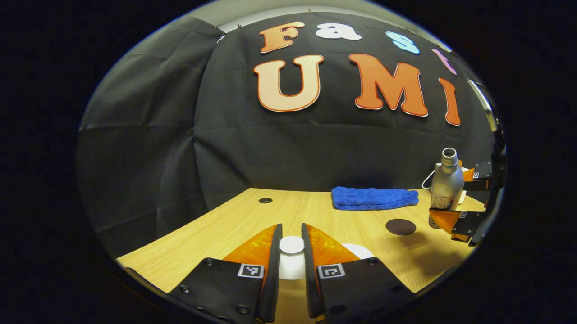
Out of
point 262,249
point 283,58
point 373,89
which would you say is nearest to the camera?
point 262,249

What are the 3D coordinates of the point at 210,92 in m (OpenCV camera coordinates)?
(-0.407, -0.424, 0.578)

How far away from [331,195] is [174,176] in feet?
2.297

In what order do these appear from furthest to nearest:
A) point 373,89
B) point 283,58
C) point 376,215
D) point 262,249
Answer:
point 283,58 > point 373,89 > point 376,215 > point 262,249

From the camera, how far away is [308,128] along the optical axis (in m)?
0.575

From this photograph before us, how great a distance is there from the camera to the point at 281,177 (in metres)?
0.671

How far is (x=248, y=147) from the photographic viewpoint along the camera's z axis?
2.141ft

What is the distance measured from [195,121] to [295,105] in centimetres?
50.7

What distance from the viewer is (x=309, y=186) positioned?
65.1cm

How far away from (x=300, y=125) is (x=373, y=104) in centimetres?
32.9

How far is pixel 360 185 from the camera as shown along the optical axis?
583 millimetres

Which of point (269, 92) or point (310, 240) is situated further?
point (269, 92)

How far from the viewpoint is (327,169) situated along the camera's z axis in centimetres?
60.5

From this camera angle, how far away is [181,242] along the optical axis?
8.68 inches

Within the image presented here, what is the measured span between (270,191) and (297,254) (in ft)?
1.966

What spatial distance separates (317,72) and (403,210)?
708 millimetres

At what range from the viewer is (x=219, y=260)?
2.45 inches

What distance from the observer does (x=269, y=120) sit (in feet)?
1.978

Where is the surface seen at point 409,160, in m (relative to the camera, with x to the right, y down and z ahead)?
(0.547, -0.021, 0.488)

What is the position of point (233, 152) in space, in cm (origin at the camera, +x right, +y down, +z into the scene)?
(-26.5, -6.4, 65.5)

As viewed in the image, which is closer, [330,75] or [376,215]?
[376,215]

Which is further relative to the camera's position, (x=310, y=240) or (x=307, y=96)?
(x=307, y=96)

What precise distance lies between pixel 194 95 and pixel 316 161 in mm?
723
